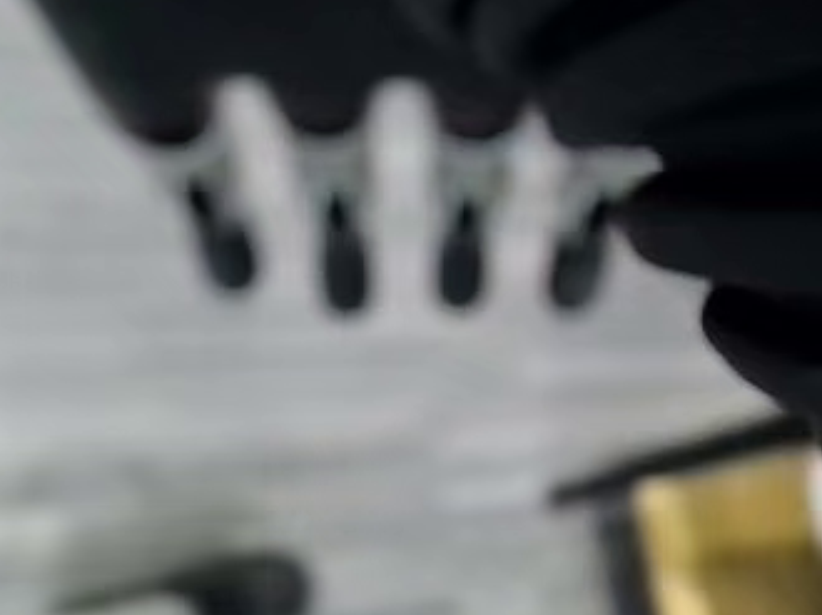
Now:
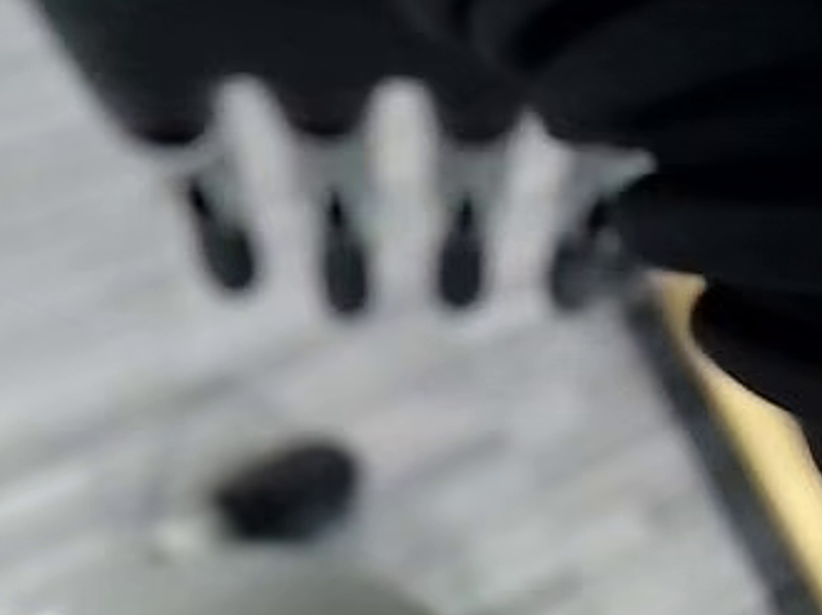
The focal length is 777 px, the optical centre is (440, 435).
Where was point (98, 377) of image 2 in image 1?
[101, 433]
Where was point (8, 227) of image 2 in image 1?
[69, 271]
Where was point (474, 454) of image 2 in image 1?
[430, 609]
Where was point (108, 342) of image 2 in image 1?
[123, 403]
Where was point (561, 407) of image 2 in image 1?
[523, 587]
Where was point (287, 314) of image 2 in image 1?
[298, 426]
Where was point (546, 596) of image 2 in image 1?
out of view
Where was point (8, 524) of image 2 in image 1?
out of view
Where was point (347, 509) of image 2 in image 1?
out of view
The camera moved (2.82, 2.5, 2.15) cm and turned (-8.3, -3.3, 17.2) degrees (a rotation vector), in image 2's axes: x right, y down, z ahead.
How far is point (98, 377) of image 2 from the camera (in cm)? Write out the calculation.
Match in image 1: (101, 433)
Lens distortion: small
With the camera's turn undone = (101, 433) rotated by (8.3, 3.3, -17.2) degrees = (150, 415)
Disparity in x = 150 - 98 = 52 px
Pixels from centre = 150 - 440 = -290 px
Depth = (focal length * move right - pixels from centre * move ahead) / disparity = (777 * 2.82 - (-290) * 2.15) / 52 = (2191.14 - (-623.5)) / 52 = 2814.64 / 52 = 54.1 cm
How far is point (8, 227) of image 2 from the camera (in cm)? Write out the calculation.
Match in image 1: (69, 271)
Lens distortion: small
With the camera's turn undone = (69, 271) rotated by (8.3, 3.3, -17.2) degrees = (63, 270)
Disparity in x = 63 - 8 = 55 px
Pixels from centre = 63 - 440 = -377 px
Depth = (focal length * move right - pixels from centre * move ahead) / disparity = (777 * 2.82 - (-377) * 2.15) / 55 = (2191.14 - (-810.55)) / 55 = 3001.69 / 55 = 54.6 cm
